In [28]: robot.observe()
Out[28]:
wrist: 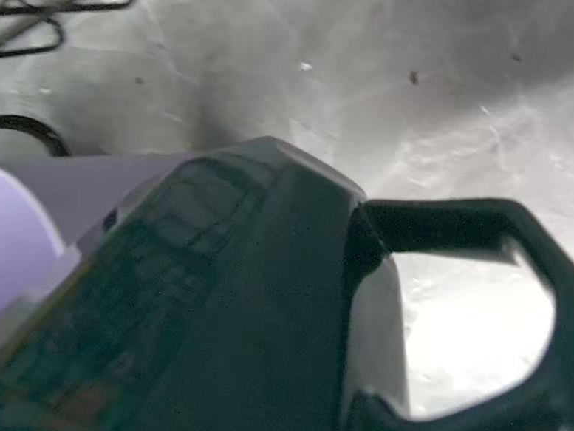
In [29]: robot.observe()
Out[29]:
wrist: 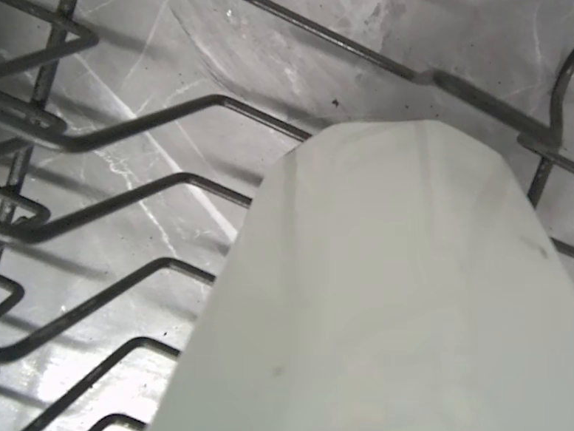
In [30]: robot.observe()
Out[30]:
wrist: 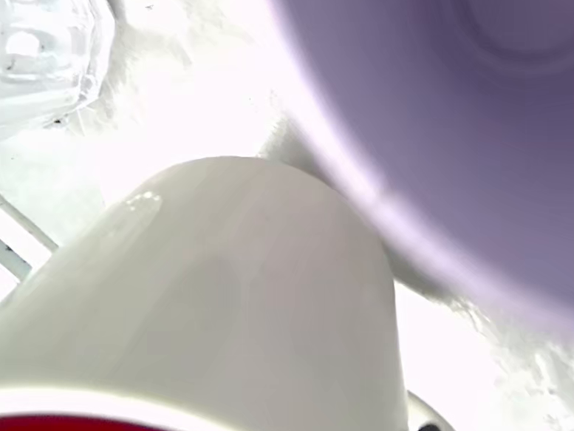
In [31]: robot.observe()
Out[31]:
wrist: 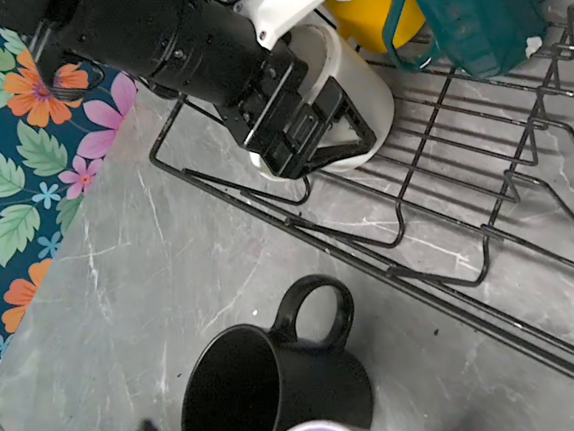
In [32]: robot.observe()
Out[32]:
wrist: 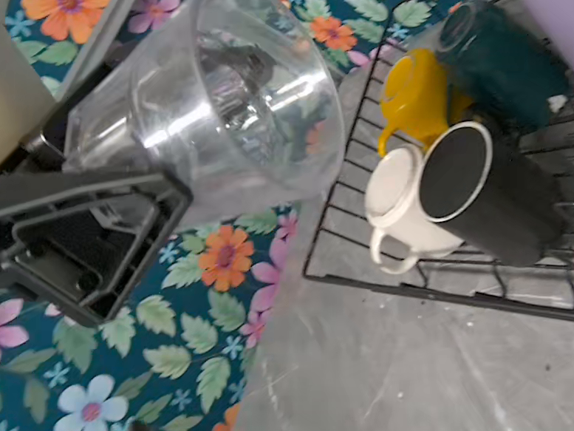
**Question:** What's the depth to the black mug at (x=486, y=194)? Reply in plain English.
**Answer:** It's about 33.2 centimetres away.

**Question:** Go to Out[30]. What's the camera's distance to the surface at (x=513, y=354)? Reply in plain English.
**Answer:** Estimated at 17.2 centimetres.

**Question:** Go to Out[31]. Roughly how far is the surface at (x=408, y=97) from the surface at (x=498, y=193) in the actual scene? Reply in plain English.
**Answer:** Around 13.5 centimetres.

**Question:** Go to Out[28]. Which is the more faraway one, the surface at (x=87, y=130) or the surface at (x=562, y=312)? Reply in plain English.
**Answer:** I think the surface at (x=87, y=130).

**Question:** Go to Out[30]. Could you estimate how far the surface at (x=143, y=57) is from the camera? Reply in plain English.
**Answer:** Maybe 18.3 centimetres.

